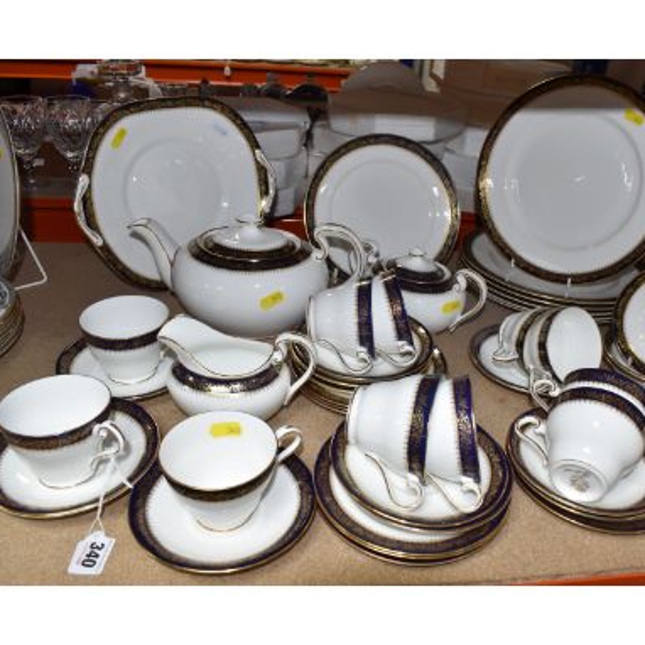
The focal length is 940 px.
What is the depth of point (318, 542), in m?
0.759
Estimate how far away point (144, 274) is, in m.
1.035
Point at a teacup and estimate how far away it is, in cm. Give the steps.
Position in the image: (223, 465)
Opposite edges: (174, 490), (296, 429)
Size in the image = √((296 − 174)² + (490 − 429)²) = 136 px
Real size ≈ 11.3 cm
Depth = focal length × real size / size in the image = 940 × 11.3 / 136 = 78.1 cm
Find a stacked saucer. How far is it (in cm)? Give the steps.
Position in the image: (407, 527)
Opposite edges: (316, 493), (504, 519)
Size in the image = √((504 − 316)² + (519 − 493)²) = 190 px
Real size ≈ 15.2 cm
Depth = focal length × real size / size in the image = 940 × 15.2 / 190 = 75.2 cm
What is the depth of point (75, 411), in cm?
81.6
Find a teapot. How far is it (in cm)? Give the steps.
Position in the image: (245, 272)
Opposite edges: (159, 269), (360, 274)
Size in the image = √((360 − 159)² + (274 − 269)²) = 201 px
Real size ≈ 19.8 cm
Depth = focal length × real size / size in the image = 940 × 19.8 / 201 = 92.6 cm
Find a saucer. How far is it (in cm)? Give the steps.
Position in the image: (382, 531)
Opposite edges: (318, 498), (466, 554)
Size in the image = √((466 − 318)² + (554 − 498)²) = 158 px
Real size ≈ 12.5 cm
Depth = focal length × real size / size in the image = 940 × 12.5 / 158 = 74.4 cm
